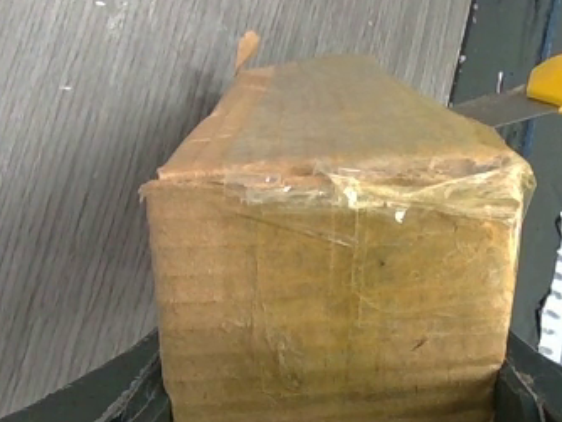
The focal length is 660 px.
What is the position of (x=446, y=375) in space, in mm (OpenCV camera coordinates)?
(25, 25, 97)

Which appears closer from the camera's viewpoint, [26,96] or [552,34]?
[26,96]

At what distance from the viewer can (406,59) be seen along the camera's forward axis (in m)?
0.325

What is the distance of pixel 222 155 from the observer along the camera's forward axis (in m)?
0.099

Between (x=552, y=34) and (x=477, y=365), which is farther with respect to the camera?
(x=552, y=34)

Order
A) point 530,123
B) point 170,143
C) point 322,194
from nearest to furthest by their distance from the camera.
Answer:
point 322,194 → point 170,143 → point 530,123

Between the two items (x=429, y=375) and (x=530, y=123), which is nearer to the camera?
(x=429, y=375)

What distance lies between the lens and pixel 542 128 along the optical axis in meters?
0.372

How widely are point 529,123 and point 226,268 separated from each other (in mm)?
317

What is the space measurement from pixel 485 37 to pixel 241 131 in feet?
0.904

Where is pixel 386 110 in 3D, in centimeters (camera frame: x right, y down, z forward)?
(2.0, -1.9, 12.5)

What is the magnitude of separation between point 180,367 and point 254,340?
1.1 centimetres

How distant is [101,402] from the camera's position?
8.9 cm

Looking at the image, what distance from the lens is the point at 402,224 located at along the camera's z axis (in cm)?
9.1

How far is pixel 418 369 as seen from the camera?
0.316ft

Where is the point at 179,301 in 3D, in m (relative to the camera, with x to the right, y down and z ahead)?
(-0.014, 0.013, 0.094)

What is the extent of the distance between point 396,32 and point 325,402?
10.14 inches

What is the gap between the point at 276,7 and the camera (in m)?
0.289

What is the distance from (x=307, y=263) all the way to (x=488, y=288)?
0.027 m

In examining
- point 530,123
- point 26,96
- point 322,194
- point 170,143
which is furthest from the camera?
point 530,123

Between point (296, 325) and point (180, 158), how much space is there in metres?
0.029

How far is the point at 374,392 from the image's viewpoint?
0.318 ft

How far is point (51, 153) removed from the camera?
0.799 feet
